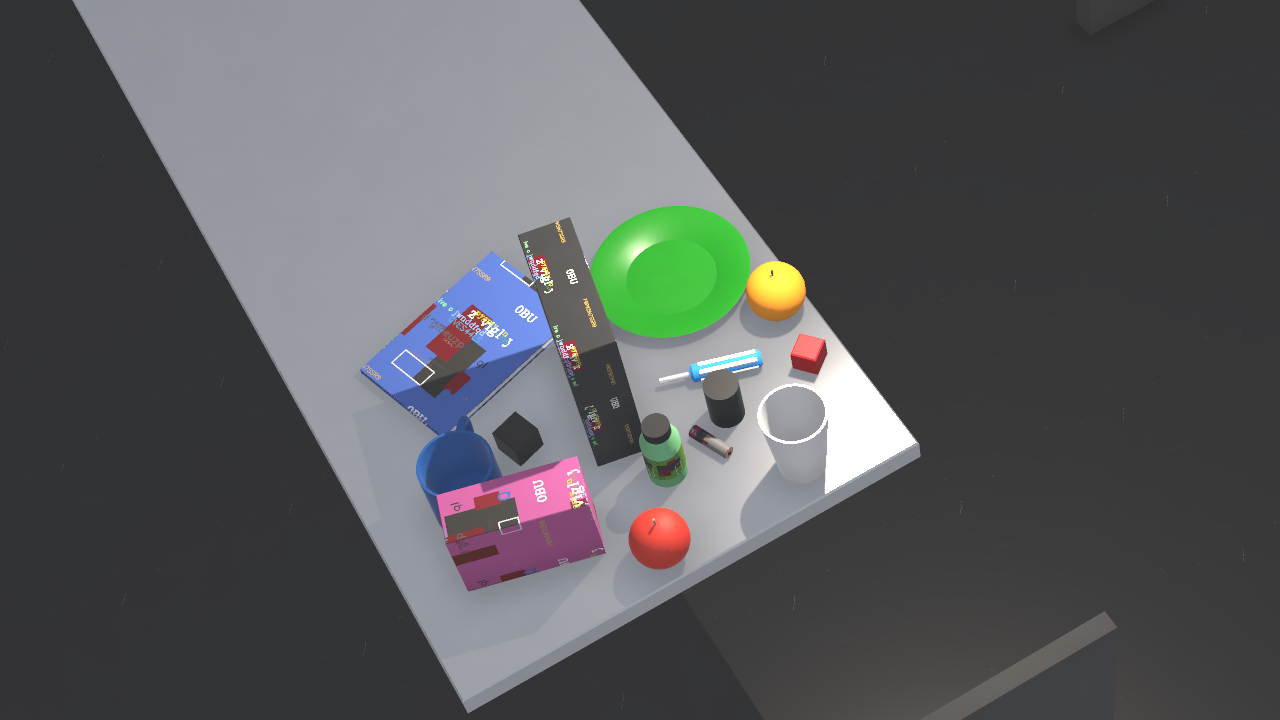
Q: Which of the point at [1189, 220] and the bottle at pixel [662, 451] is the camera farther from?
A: The point at [1189, 220].
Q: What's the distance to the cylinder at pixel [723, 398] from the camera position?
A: 2.34 m.
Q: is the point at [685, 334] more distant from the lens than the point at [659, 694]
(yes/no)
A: No.
